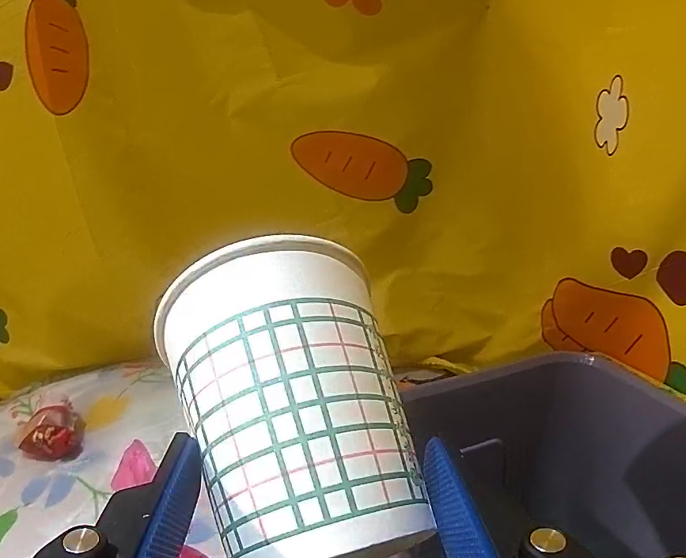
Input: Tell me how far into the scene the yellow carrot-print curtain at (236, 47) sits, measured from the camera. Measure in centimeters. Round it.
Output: about 51 cm
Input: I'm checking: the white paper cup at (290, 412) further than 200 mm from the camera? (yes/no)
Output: no
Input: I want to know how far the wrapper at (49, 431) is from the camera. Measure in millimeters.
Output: about 406 mm
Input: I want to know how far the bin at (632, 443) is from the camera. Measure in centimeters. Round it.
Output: about 31 cm
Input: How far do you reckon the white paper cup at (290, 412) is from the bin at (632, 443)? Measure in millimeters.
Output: about 321 mm
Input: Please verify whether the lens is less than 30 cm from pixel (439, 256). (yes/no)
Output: no
